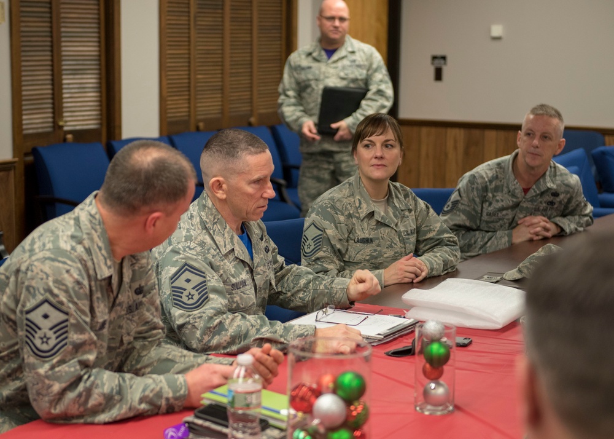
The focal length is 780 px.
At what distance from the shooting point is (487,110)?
293 inches

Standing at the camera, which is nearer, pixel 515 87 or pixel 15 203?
pixel 15 203

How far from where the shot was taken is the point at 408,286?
2.67m

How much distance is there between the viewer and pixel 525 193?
3.72 m

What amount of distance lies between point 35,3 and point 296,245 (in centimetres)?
291

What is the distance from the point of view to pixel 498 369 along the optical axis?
6.14 feet

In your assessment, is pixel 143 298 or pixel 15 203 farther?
pixel 15 203

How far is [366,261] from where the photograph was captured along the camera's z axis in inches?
117

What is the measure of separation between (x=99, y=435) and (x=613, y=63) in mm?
6377

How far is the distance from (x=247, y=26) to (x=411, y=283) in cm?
447

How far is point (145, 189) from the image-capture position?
1.60 m

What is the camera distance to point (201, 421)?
1.45 meters

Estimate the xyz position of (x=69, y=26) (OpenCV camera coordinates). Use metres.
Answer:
(-1.59, -1.30, 5.22)

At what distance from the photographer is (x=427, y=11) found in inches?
301

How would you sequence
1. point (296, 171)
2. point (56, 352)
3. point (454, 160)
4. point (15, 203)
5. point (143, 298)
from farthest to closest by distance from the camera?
point (454, 160) → point (296, 171) → point (15, 203) → point (143, 298) → point (56, 352)

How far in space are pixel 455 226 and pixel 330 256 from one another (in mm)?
996

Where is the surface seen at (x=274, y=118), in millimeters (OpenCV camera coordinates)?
(-298, -909, 7047)

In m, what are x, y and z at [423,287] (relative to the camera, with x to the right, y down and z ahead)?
(0.40, 0.23, 2.63)

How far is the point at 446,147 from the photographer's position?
7.74m

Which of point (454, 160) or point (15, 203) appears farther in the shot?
point (454, 160)

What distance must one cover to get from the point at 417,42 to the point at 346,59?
106 inches

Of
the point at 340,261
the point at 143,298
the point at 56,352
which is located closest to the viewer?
the point at 56,352

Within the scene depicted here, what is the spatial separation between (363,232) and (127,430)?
160 cm
